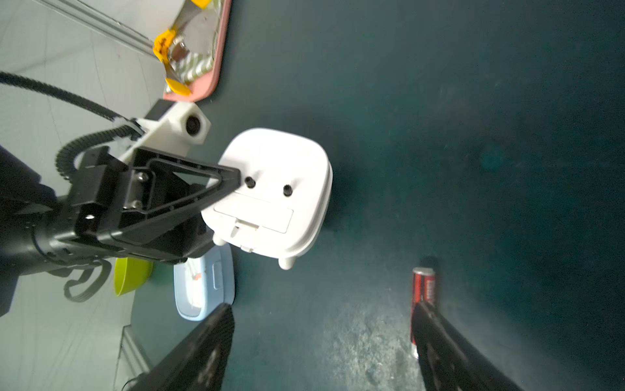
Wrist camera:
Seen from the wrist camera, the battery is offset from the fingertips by 69 mm right.
